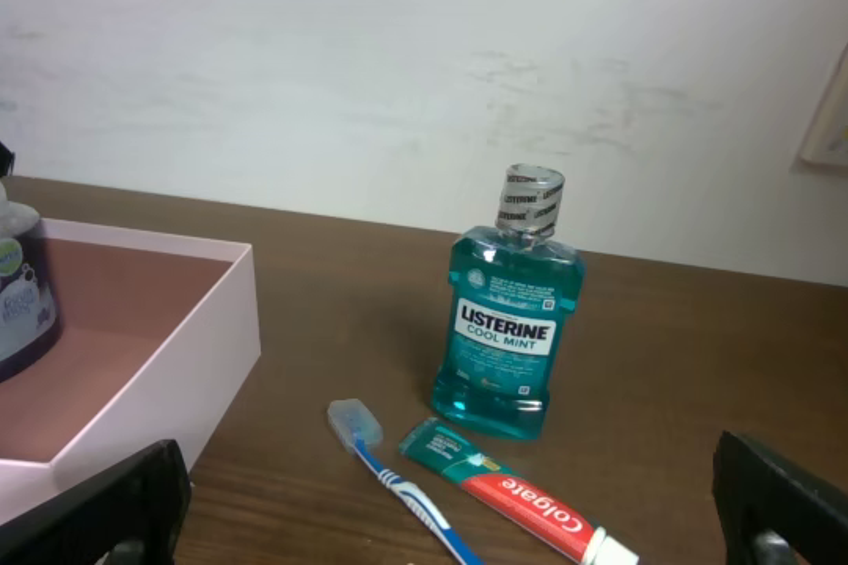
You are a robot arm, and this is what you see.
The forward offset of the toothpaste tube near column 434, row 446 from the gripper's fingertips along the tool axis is 17.0 centimeters.
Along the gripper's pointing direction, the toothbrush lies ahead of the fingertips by 18.4 centimeters.
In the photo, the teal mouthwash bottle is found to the right of the gripper.
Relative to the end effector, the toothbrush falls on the left.
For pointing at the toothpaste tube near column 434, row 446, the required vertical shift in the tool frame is down.
